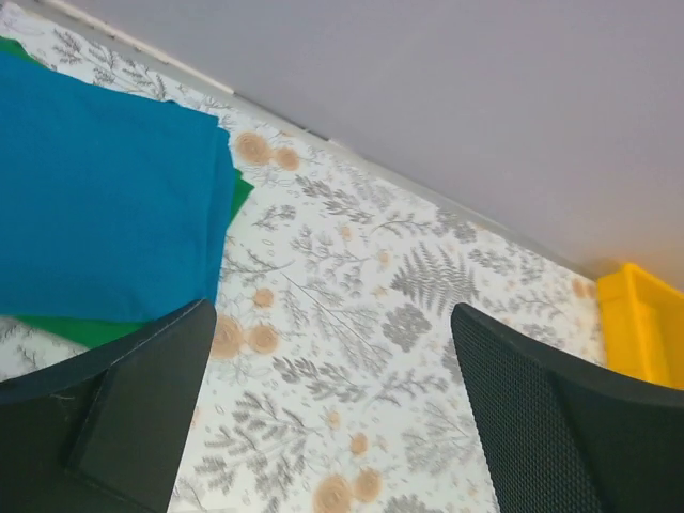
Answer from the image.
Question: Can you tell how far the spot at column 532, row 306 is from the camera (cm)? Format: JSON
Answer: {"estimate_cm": 64.0}

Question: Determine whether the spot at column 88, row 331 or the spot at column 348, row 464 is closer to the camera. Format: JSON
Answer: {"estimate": "spot at column 88, row 331"}

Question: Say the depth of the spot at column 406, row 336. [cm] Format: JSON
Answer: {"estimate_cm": 48.7}

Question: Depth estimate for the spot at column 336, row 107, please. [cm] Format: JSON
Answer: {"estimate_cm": 48.1}

